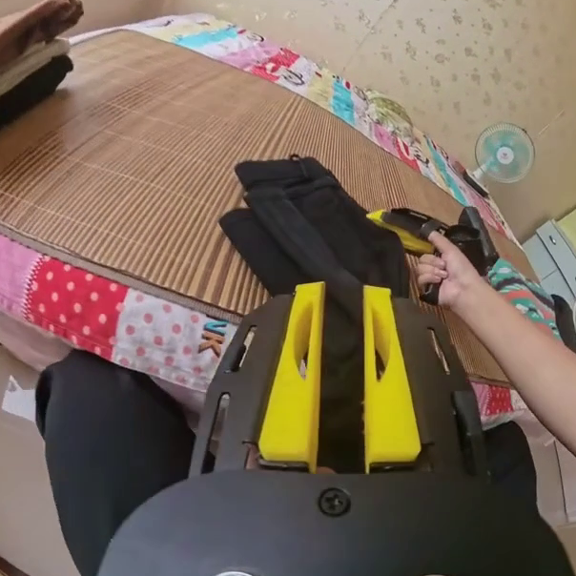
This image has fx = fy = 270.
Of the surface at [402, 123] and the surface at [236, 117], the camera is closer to the surface at [236, 117].
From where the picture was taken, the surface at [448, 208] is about 0.937 meters away.
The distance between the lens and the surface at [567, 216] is 1.567 meters.
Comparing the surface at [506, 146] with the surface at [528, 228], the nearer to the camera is the surface at [506, 146].
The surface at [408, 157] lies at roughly 1.036 meters from the camera.
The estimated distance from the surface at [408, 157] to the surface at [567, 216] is 2.142 meters.
